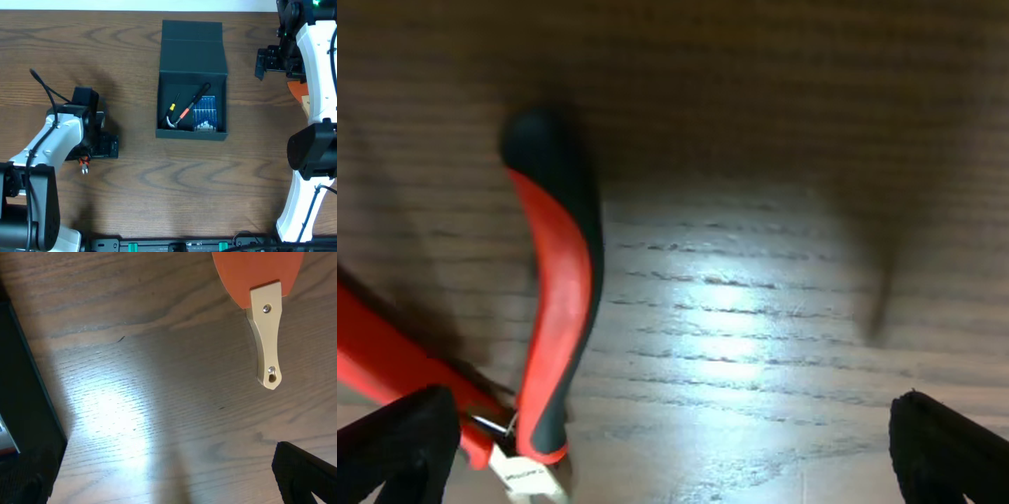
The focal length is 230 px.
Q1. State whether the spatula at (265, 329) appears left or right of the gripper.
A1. right

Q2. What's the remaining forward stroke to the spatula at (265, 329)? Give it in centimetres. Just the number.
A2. 18.1

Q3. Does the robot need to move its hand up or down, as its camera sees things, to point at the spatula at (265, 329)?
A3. up

